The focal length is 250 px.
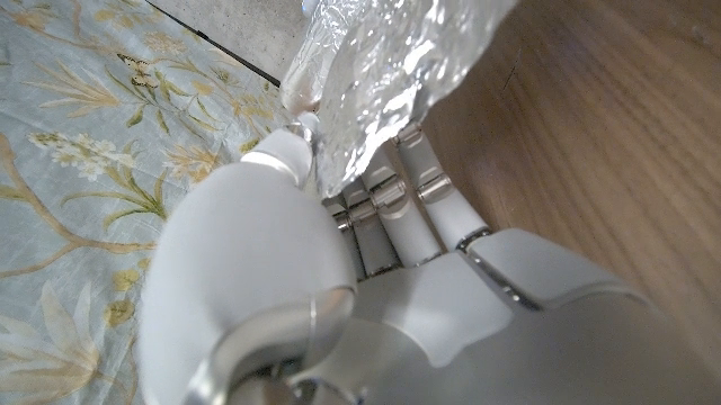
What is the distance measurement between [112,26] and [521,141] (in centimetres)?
76.0

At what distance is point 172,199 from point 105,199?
8.0cm

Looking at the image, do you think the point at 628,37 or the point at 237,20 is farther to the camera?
the point at 237,20

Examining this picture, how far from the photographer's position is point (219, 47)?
0.677 metres

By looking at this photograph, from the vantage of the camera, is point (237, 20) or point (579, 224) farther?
point (237, 20)

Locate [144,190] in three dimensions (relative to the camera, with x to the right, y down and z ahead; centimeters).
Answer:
(-32.9, -2.6, 39.2)

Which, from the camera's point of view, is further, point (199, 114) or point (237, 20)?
point (237, 20)

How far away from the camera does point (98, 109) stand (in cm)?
40.9

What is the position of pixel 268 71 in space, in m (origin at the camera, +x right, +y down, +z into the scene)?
(-0.286, -0.418, 0.829)

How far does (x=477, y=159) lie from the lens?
0.686 ft

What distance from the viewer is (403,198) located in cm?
10.3

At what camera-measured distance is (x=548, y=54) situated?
0.194 metres

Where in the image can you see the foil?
(389, 78)

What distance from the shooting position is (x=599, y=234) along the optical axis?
130 millimetres

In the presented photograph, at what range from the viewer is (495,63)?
0.767ft

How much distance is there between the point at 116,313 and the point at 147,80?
1.388 ft

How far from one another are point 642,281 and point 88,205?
1.764 ft

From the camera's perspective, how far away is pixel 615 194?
131mm
